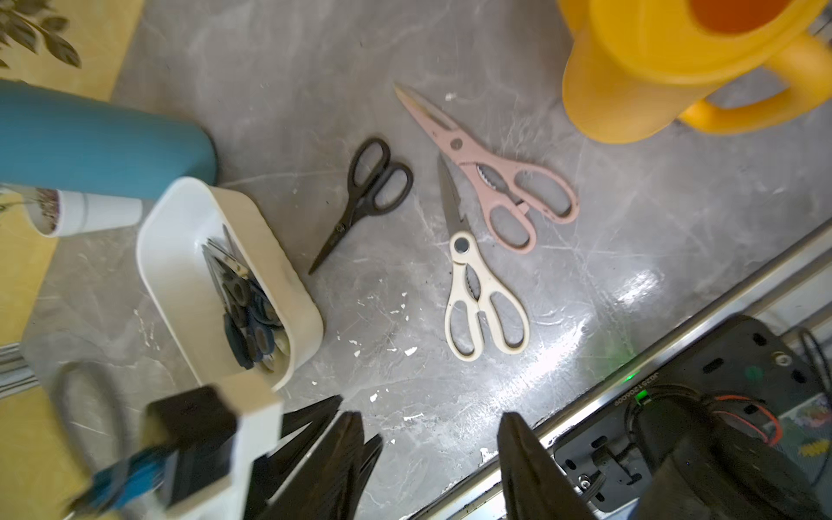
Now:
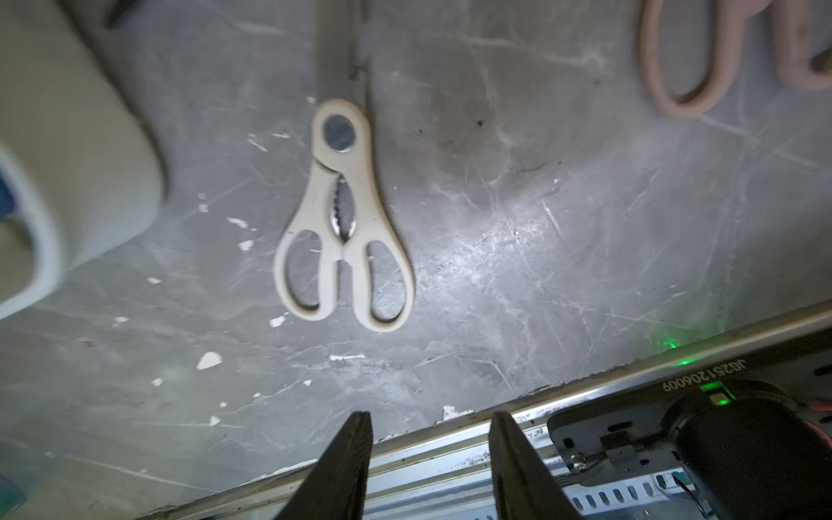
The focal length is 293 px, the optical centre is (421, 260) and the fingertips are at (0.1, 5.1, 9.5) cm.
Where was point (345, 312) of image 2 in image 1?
[408, 384]
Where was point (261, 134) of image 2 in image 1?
[362, 298]
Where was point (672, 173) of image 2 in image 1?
[547, 272]
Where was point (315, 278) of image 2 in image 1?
[390, 365]
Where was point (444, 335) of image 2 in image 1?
[465, 390]
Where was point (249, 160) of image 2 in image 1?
[358, 311]
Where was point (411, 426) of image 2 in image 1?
[463, 472]
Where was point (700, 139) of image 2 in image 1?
[552, 256]
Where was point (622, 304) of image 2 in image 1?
[561, 349]
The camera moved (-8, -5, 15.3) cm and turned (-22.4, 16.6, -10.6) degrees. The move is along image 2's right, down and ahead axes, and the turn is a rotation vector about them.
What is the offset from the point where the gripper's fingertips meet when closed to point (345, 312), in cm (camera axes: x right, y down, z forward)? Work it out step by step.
In image 1: (408, 384)
Lens distortion: small, but non-square pixels can throw off triangulation
Depth by eye: about 20.2 cm
Right of the camera: about -5.3 cm
Down from the camera: about 3.3 cm
From the fingertips = (right, down, depth) - fingertips = (-5.3, 3.3, 20.2) - (0.1, 5.1, 9.5) = (-5.4, -1.8, 10.7) cm
Is that point where the fingertips would close? no
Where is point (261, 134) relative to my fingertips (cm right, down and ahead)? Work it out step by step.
In image 1: (362, 298)
Lens distortion: small, but non-square pixels can throw off triangulation
Depth by eye: about 16.0 cm
Right of the camera: about -8.8 cm
Down from the camera: about -6.5 cm
From the fingertips = (right, down, depth) - fingertips = (-8.8, -6.5, 16.0) - (0.1, 5.1, 9.5) = (-8.9, -11.6, 6.5) cm
Is that point where the fingertips would close? no
